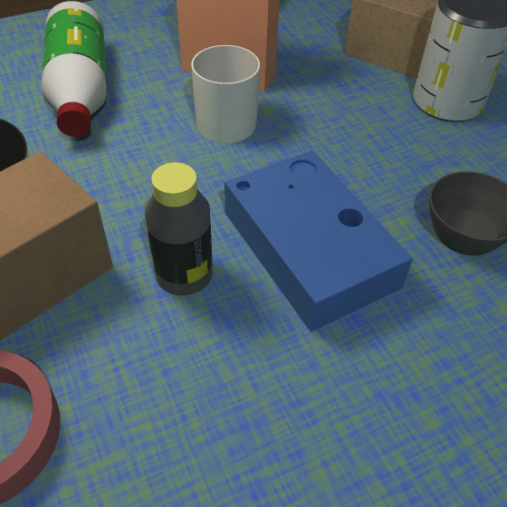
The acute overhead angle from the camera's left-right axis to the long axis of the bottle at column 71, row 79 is 80 degrees.
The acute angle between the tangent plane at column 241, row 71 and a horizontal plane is 89 degrees.
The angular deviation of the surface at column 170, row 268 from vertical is 0 degrees.
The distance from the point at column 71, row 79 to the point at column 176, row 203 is 23 cm.
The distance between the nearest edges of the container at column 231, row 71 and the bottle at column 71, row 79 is 9 cm.
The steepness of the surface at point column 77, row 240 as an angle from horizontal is 90 degrees.
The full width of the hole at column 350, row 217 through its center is 2 cm.
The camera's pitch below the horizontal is 50 degrees.
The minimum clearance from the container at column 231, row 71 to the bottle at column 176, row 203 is 14 cm.
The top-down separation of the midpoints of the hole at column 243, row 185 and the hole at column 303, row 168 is 6 cm.
